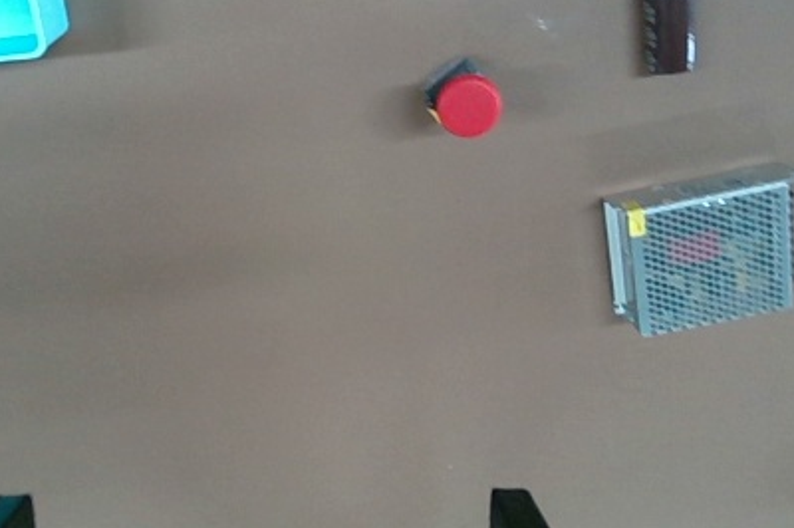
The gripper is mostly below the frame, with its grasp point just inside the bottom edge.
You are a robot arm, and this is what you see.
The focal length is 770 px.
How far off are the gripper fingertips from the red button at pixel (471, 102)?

Around 344 mm.

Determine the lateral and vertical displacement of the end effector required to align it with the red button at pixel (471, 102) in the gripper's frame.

103 mm right and 106 mm up.

